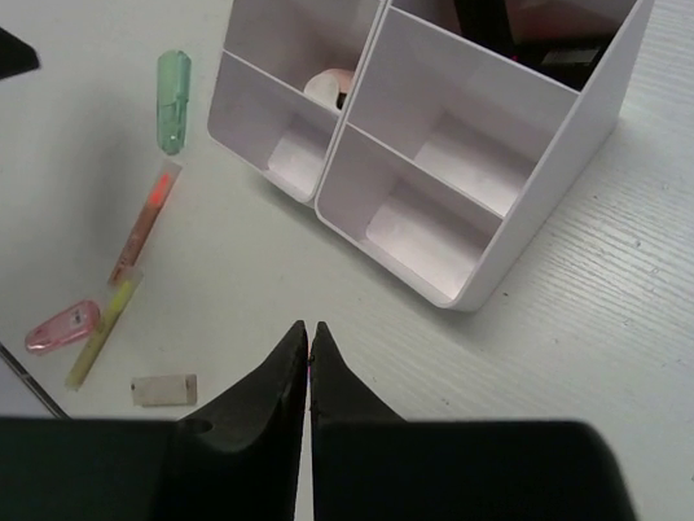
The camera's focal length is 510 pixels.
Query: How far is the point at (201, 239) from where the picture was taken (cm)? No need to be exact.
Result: Approximately 39 cm
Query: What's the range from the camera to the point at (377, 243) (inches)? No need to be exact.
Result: Approximately 13 in
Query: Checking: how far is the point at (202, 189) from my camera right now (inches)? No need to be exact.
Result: Approximately 16 in
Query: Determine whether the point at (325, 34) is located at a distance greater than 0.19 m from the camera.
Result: Yes
